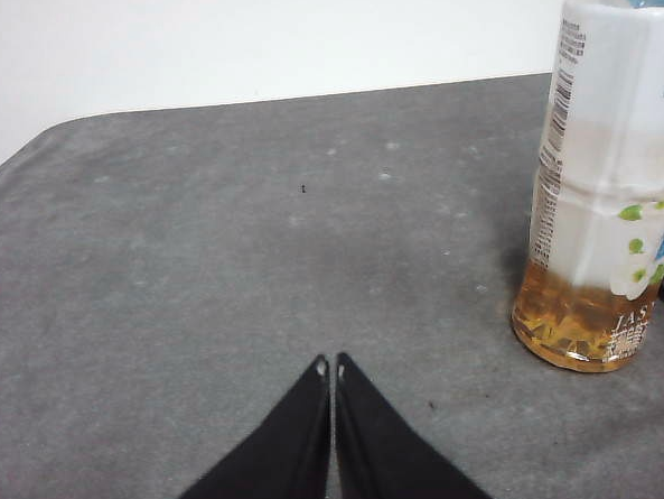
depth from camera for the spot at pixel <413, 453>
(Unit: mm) It's 78 mm away.
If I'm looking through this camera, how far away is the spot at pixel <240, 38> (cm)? 64 cm, roughly.
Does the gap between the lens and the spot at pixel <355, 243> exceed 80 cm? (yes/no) No
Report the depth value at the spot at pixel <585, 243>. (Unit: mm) That's 234 mm.
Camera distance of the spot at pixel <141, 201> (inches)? 18 in or so.
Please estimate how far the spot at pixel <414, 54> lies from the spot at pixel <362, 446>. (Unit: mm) Straight line: 652 mm.
